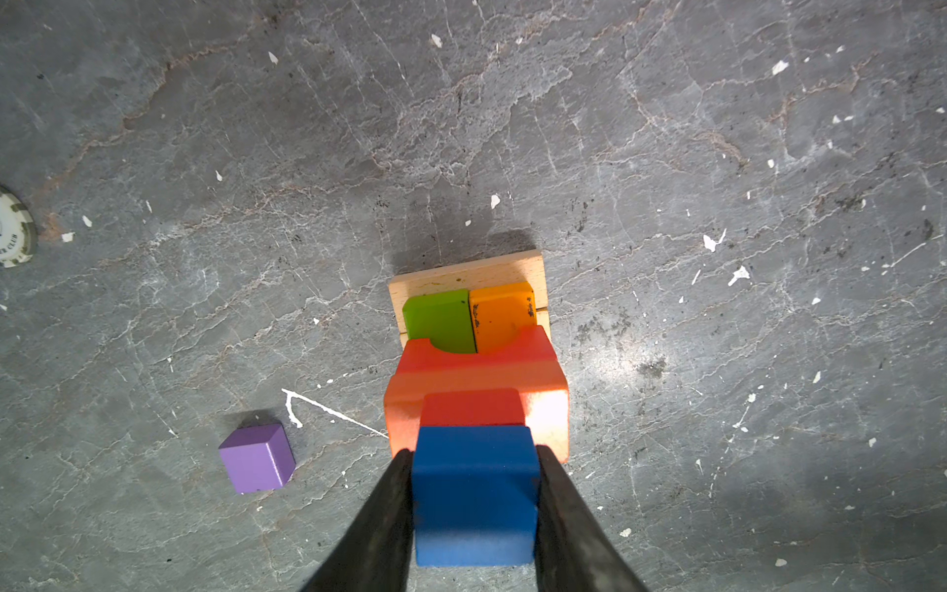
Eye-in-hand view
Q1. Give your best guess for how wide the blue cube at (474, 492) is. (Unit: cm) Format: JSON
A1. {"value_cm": 2.9}

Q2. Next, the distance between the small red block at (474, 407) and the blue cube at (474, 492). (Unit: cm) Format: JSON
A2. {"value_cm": 2.3}

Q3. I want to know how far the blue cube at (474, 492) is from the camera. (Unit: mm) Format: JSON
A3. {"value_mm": 78}

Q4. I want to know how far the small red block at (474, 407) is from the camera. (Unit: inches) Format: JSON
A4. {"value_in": 3.8}

